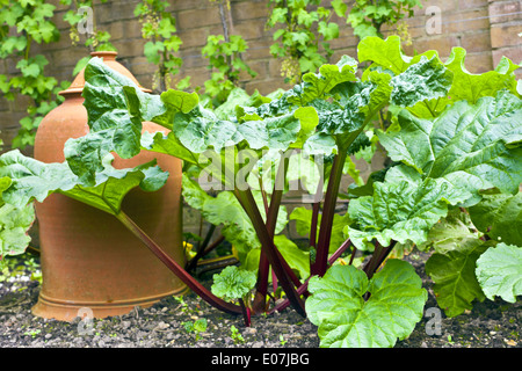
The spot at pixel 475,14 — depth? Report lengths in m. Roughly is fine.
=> I'd say 2.57m.
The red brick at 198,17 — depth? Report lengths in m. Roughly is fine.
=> I'd say 2.86m.
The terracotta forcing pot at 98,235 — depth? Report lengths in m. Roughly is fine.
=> I'd say 2.07m.
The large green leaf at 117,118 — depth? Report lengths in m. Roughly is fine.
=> I'd say 1.61m.
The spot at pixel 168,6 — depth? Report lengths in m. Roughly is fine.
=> I'd say 2.88m.
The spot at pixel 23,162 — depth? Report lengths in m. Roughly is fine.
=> I'd say 1.91m.
